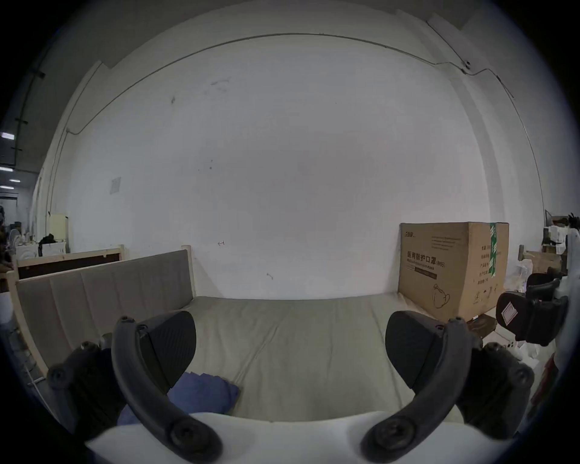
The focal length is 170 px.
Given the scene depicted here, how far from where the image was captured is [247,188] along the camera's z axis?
3.578 ft

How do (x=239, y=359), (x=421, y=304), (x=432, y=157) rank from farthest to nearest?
(x=432, y=157) > (x=421, y=304) > (x=239, y=359)

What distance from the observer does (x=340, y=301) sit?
1.009 meters

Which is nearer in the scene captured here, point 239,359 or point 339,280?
point 239,359

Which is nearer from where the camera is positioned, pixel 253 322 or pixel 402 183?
pixel 253 322

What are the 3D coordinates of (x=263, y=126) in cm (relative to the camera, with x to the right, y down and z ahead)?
(-19.2, -76.2, 107.0)

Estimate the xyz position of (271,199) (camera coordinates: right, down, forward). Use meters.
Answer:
(-0.124, -0.215, 1.087)

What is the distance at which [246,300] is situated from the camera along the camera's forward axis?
3.561 feet

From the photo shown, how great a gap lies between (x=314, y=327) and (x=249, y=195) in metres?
0.871

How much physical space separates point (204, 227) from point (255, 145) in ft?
2.203

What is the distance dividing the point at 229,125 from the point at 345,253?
1252 mm

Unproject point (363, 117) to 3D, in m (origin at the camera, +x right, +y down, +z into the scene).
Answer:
(0.547, -0.867, 1.029)

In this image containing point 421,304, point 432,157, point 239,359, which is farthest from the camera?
point 432,157

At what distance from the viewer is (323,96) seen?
103.5 cm

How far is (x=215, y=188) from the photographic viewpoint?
1101 millimetres

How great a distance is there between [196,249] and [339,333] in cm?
105.8

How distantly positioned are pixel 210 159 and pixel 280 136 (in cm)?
53.1

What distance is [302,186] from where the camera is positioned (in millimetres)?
1075

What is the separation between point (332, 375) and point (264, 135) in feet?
4.437

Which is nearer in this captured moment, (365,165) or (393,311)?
(393,311)

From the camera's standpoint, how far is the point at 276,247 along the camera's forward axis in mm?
1094

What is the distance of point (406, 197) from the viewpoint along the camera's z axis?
104.0 centimetres

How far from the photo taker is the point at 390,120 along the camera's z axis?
101.2 centimetres
